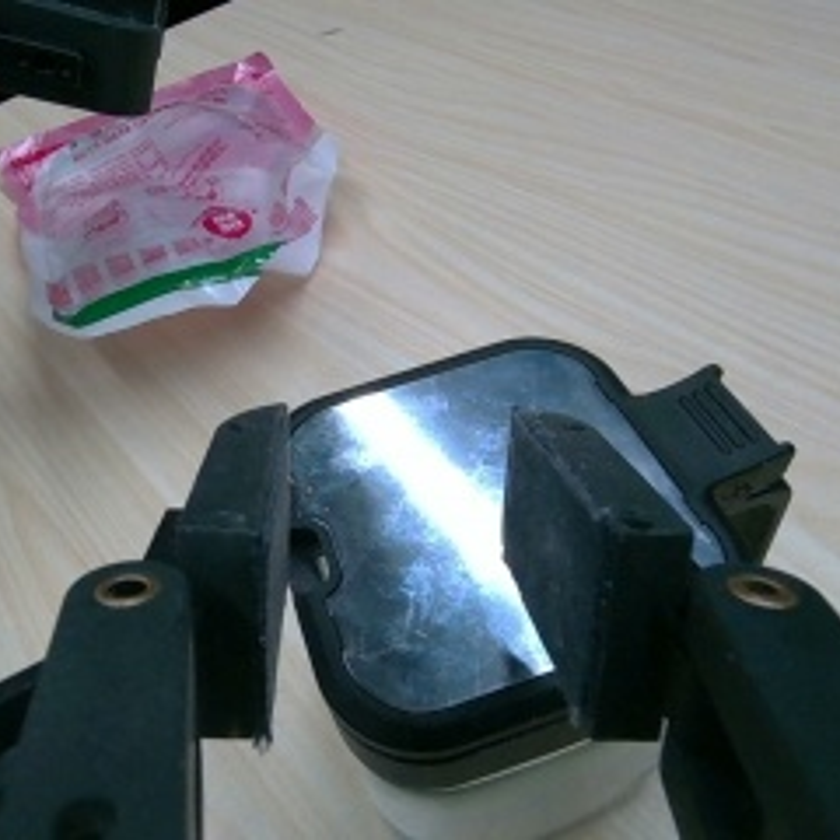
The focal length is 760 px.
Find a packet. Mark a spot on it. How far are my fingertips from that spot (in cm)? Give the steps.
Where the fingertips would meet: at (394, 464), depth ≈ 11.2 cm
Packet: at (169, 201), depth ≈ 31.6 cm
Forward = object depth − fingertip depth = 31.6 − 11.2 = 20.4 cm
Right of the fingertips ≈ -7.7 cm
Down from the fingertips ≈ -9.7 cm
Distance = √(forward² + right² + down²) = √(20.4² + (-7.7)² + (-9.7)²) = 23.9 cm
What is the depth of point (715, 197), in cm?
32.3
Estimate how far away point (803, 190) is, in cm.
31.8
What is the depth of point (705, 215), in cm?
31.7
